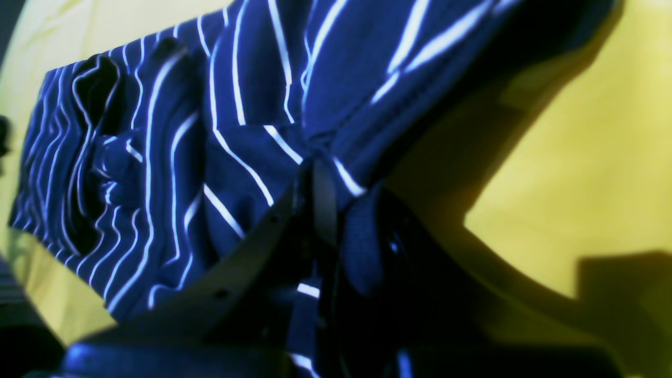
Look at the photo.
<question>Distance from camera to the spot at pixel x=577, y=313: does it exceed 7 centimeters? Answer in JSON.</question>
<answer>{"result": true}</answer>
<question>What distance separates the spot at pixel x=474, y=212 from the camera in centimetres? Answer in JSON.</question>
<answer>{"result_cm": 11.3}</answer>
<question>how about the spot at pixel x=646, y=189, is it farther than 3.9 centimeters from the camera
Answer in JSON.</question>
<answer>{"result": true}</answer>
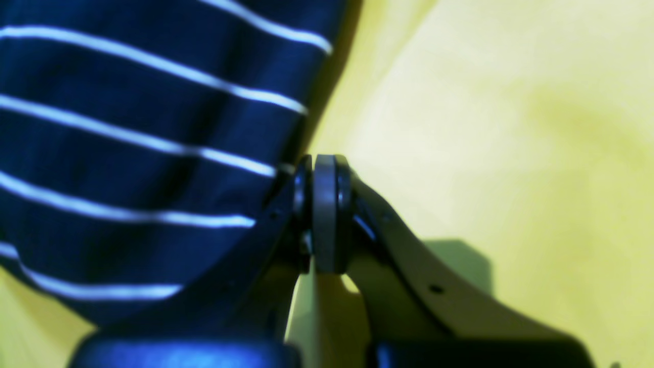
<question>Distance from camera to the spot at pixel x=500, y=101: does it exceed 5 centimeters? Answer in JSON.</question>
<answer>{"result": true}</answer>
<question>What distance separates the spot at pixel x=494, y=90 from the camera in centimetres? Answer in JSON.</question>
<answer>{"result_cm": 11.6}</answer>
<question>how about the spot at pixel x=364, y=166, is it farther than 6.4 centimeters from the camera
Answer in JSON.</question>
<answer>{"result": true}</answer>
